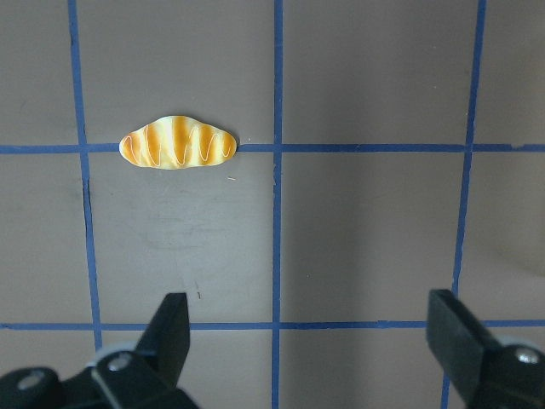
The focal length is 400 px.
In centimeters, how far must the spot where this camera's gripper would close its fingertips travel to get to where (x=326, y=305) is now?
38.8

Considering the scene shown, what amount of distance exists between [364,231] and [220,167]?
0.200 meters

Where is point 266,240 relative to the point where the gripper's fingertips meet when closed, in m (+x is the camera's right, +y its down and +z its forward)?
(-0.029, 0.010, 0.354)

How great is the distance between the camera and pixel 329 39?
46.9 centimetres

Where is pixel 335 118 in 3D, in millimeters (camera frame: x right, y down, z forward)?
(69, -104, 486)

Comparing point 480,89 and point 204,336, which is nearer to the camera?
point 480,89

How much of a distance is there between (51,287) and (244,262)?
0.255 metres

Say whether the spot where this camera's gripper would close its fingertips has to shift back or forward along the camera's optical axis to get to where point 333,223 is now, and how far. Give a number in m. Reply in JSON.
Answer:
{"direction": "forward", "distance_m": 0.351}

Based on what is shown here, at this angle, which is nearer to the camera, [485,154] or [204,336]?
[485,154]

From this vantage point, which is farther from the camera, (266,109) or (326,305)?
(326,305)

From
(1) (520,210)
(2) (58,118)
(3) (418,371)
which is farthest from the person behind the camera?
(3) (418,371)

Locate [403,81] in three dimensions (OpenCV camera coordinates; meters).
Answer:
(0.149, -0.147, 0.479)

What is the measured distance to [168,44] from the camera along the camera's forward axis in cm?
46.6

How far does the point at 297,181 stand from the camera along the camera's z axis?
49.9cm

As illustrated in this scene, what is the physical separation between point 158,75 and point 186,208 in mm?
163

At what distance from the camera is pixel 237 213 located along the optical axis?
506 mm

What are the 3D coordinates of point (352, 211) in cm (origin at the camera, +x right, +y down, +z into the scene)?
(9.2, 1.1, 50.8)

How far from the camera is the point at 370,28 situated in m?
0.467

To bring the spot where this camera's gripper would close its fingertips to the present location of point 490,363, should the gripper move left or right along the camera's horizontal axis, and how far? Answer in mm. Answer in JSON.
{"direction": "right", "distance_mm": 44}

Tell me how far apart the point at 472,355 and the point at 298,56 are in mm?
421

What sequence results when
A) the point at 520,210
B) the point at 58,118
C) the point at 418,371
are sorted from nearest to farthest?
the point at 58,118, the point at 520,210, the point at 418,371

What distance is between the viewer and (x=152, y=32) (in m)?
0.463

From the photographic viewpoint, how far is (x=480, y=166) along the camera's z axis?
0.500 meters

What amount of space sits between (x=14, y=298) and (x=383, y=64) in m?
0.557

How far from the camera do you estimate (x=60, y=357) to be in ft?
1.765

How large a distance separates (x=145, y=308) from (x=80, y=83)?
0.294 meters

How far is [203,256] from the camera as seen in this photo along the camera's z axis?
515 mm
